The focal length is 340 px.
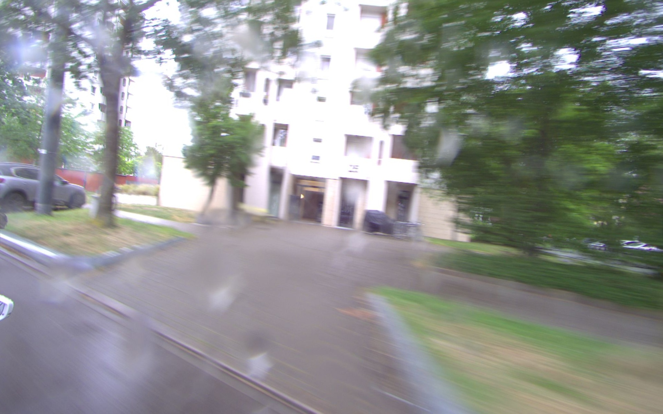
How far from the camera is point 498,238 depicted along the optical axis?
8042 mm

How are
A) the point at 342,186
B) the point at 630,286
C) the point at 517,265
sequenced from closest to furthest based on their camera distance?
the point at 630,286 → the point at 517,265 → the point at 342,186

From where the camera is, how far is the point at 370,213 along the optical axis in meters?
18.4

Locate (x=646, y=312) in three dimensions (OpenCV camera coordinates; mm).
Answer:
(6058, 1790, 6578)

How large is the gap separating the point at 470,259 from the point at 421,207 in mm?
13761

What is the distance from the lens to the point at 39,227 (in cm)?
776

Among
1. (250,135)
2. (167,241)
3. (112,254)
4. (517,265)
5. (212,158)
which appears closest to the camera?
(112,254)

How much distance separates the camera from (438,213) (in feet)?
72.0

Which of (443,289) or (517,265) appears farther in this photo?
(517,265)

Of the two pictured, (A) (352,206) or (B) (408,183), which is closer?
(B) (408,183)

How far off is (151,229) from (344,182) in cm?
1414

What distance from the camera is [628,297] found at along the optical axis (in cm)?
672

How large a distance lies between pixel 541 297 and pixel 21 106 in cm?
3216

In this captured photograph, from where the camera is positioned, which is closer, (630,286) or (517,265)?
(630,286)

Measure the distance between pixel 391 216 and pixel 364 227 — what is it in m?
4.45

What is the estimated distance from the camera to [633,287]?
670cm

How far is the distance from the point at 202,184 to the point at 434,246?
1157 centimetres

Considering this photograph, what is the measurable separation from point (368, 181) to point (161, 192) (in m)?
12.9

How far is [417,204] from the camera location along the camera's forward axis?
2019 centimetres

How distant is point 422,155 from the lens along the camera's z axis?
28.7ft

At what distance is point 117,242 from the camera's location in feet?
24.0

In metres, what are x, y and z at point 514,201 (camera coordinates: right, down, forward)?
(4.59, -0.36, 8.63)

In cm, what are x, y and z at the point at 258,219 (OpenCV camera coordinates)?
(-421, 21, 1919)
